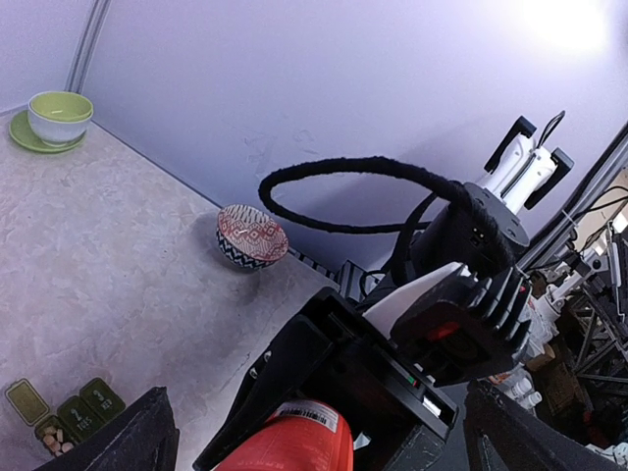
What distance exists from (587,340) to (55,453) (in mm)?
3995

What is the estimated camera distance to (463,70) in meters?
0.493

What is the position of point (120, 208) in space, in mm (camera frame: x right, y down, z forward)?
(-290, -41, 460)

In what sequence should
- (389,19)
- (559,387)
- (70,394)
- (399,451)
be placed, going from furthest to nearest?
(559,387) > (389,19) > (70,394) > (399,451)

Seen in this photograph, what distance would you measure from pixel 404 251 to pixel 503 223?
6.6 cm

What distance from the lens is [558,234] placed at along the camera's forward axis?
556 millimetres

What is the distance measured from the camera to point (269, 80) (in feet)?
1.852

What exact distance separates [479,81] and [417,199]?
241mm

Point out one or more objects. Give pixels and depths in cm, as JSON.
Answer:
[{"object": "containers", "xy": [78, 415], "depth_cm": 22.1}]

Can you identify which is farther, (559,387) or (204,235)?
(559,387)

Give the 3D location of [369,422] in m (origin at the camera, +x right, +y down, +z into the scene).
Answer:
(0.027, 0.092, 0.153)

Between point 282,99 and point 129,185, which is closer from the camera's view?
point 129,185

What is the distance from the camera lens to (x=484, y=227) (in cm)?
11.6

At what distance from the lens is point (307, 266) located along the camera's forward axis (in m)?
0.615

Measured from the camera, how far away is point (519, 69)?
467mm

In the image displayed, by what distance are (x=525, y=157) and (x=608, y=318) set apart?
380.6cm

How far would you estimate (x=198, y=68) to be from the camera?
22.55 inches

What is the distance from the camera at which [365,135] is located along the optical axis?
0.580 metres
